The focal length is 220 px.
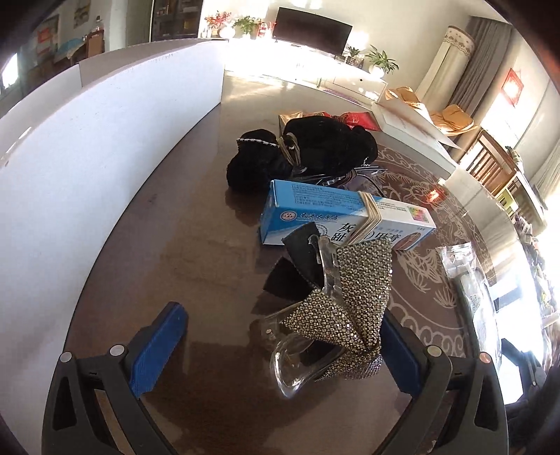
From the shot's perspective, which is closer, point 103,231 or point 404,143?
point 103,231

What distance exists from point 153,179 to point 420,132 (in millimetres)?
509

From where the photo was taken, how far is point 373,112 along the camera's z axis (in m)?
0.39

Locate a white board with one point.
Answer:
(88, 168)

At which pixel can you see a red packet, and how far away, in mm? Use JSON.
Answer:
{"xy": [357, 119], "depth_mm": 249}

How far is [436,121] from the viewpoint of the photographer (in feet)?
4.49

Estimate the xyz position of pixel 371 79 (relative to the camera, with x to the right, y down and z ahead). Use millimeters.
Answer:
(1179, -1981, 1837)

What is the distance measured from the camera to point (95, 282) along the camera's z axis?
10.7cm

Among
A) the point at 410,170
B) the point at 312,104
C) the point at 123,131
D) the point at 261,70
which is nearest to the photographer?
the point at 123,131

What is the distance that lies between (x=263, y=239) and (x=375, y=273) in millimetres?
78

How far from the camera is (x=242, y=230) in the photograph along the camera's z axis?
0.15m

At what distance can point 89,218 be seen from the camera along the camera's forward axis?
0.318 ft

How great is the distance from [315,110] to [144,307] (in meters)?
0.36

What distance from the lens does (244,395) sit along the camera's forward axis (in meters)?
0.10

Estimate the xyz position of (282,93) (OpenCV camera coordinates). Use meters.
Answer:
(0.016, -0.278, 0.329)

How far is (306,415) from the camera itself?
0.09 metres

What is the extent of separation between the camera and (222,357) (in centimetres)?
10.6

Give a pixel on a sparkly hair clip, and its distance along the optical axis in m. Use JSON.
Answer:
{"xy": [340, 301], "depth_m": 0.085}

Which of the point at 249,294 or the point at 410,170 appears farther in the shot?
the point at 410,170

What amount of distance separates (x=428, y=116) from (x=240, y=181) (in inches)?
77.76
